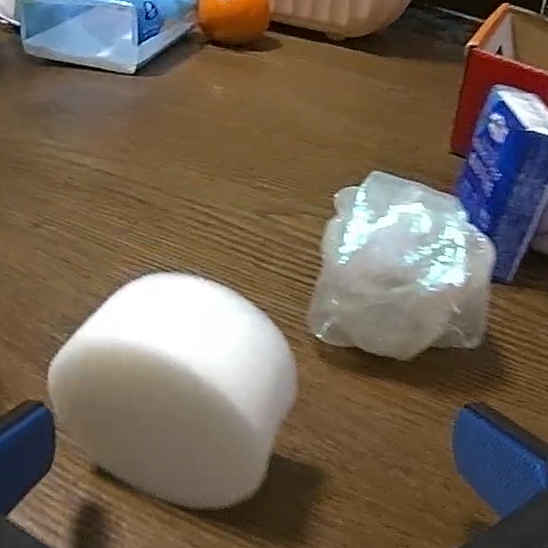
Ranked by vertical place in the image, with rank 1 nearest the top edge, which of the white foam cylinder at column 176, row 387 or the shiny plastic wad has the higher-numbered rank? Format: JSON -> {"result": "the white foam cylinder"}
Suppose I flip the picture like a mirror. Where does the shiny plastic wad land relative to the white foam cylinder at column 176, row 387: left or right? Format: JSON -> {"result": "left"}
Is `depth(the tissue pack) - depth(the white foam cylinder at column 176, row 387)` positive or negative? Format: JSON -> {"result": "positive"}
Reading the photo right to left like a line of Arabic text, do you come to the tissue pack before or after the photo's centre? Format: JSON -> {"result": "after"}
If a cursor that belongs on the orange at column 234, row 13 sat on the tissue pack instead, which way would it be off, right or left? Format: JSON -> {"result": "left"}
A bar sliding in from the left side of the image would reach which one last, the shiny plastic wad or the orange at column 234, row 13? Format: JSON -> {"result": "the shiny plastic wad"}
